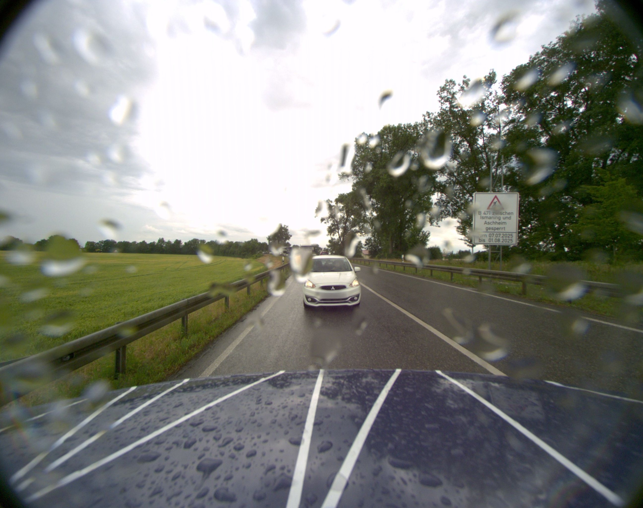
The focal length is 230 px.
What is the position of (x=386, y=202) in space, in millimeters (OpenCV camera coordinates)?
(11724, -9861, 41451)

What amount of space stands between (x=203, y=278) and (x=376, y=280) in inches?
768

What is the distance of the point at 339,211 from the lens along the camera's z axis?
78.7 meters

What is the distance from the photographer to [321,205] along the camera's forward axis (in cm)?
7646

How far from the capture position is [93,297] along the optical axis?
1322 centimetres

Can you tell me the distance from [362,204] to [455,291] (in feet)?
151

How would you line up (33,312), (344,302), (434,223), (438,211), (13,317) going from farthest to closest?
(438,211) → (434,223) → (33,312) → (13,317) → (344,302)

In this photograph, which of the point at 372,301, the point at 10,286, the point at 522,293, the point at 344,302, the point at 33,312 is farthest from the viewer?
the point at 10,286

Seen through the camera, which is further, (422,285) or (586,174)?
(586,174)

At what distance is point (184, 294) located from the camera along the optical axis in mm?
13912

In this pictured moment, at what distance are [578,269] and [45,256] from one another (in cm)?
10407

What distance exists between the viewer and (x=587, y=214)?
40.7 ft

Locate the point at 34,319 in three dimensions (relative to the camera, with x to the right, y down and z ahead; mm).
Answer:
(-11582, 2518, 9081)

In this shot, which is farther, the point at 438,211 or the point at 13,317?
the point at 438,211

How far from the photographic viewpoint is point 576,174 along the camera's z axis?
93.3 feet

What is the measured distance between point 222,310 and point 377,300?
191 inches

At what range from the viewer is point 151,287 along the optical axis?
17484mm

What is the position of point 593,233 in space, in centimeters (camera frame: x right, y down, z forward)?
(1498, -129, 1251)

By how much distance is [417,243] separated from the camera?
3078 cm

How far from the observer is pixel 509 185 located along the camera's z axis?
41.0 meters

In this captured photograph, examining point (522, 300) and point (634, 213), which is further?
point (634, 213)

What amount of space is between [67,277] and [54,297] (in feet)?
51.2

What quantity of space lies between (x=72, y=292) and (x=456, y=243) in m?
23.9
